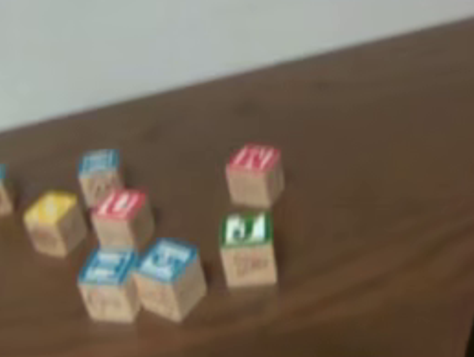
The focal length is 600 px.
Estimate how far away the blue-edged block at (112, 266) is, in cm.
37.2
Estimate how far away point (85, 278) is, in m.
0.349
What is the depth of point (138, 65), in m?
0.617
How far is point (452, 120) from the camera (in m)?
0.457
